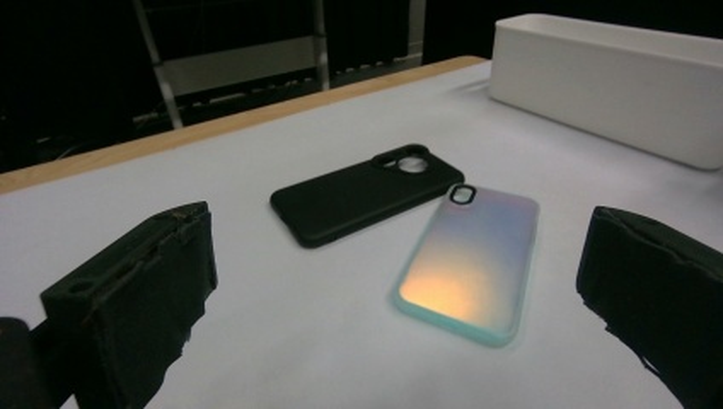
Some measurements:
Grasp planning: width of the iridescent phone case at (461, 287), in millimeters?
74
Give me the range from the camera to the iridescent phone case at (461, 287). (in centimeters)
23.5
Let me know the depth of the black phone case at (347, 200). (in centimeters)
30.6
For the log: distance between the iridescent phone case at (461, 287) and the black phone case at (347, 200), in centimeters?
11.8
